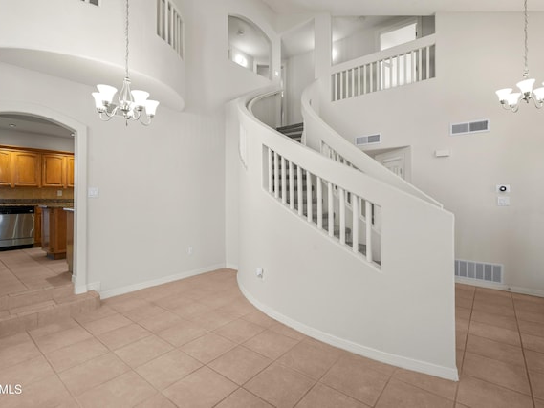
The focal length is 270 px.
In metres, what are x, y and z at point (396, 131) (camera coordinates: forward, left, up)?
(4.71, -2.09, 1.23)

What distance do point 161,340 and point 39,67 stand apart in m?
3.15

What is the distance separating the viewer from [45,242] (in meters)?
4.99

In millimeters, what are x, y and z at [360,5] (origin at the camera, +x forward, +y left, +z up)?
(5014, -1598, 3602)

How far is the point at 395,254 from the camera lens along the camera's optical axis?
2.14 m

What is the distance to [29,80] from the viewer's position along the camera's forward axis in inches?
114

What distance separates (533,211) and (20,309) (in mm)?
6335

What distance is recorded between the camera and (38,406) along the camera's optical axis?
1671 millimetres

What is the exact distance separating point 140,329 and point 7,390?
3.38ft

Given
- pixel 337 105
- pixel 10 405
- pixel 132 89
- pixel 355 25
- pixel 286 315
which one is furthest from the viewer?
pixel 355 25

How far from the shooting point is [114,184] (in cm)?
361

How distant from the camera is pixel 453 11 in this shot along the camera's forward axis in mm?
4254

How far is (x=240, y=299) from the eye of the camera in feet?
11.6

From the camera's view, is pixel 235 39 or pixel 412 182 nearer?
pixel 412 182

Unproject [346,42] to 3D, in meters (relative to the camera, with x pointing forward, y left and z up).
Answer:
(7.18, -1.92, 4.20)

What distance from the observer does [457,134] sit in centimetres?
419

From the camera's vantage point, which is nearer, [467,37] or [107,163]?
[107,163]

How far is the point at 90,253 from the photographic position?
3.39m

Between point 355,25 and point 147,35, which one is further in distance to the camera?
point 355,25

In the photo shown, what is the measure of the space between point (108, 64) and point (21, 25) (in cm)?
71

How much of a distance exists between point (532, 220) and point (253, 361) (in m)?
4.09

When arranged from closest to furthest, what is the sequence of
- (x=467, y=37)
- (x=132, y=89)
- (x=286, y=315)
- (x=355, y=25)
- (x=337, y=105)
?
(x=286, y=315)
(x=132, y=89)
(x=467, y=37)
(x=337, y=105)
(x=355, y=25)

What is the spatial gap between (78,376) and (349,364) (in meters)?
2.05
